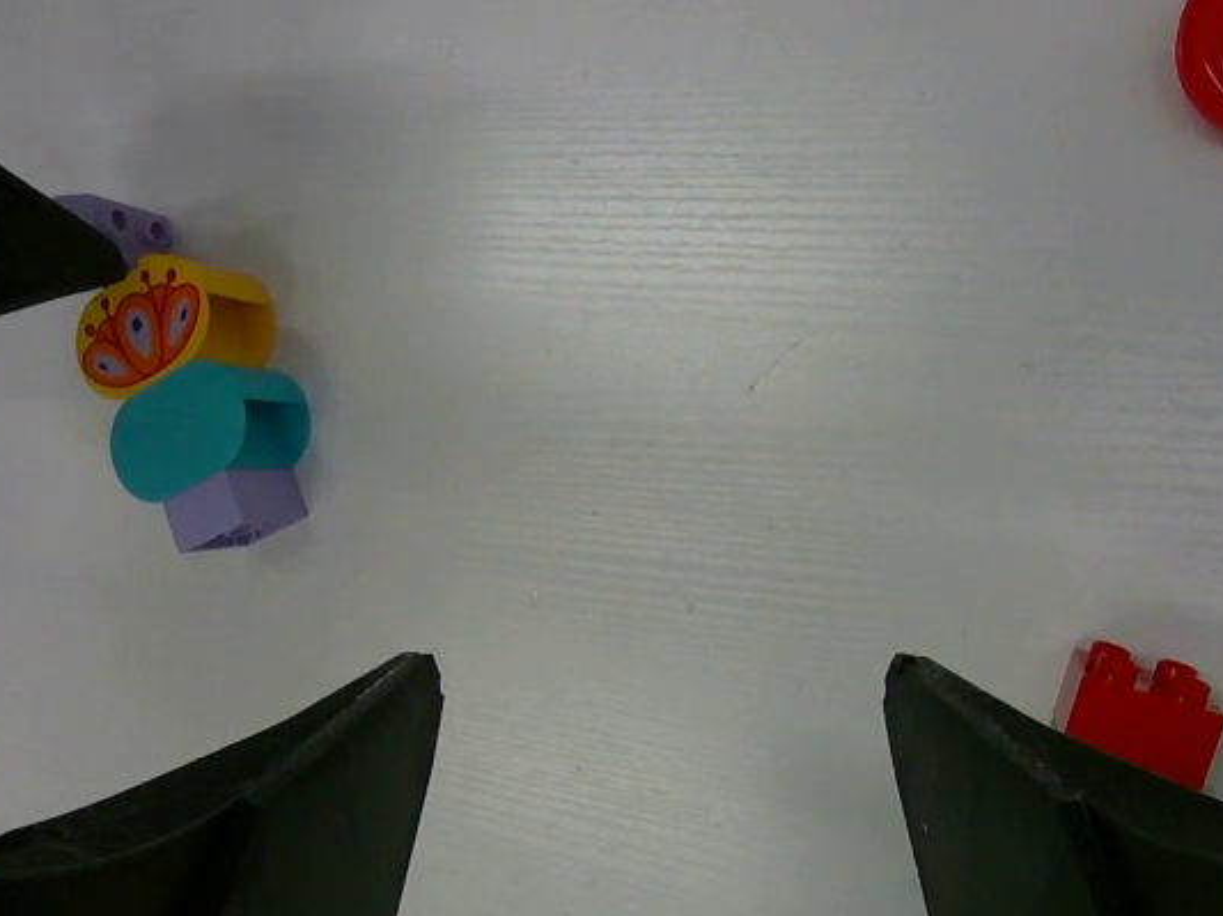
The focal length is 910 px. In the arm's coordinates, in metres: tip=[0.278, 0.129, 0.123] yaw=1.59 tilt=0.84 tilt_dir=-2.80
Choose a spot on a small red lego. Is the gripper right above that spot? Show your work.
Small red lego: at (1153, 717)
Spot straight below the gripper: (806, 590)
Gap right in the image ≈ 0.087 m
Gap up in the image ≈ -0.024 m
Image right, in the arm's axes = (cos(yaw), sin(yaw)) = (cos(1.59), sin(1.59)) = (-0.019, 1.000)
Image up, in the arm's axes = (-sin(yaw), cos(yaw)) = (-1.000, -0.019)
Move = gap right * image right + gap up * image up = 0.087 * (-0.019, 1.000) + (-0.024) * (-1.000, -0.019) = (0.022, 0.087) m
New position = tip + move = (0.278, 0.129) + (0.022, 0.087) = (0.300, 0.216) m
Distance to move = sqrt(0.022^2 + 0.087^2) = 0.090 m
Lined up (within 0.02 m)? 0.090 >= 0.02, so no
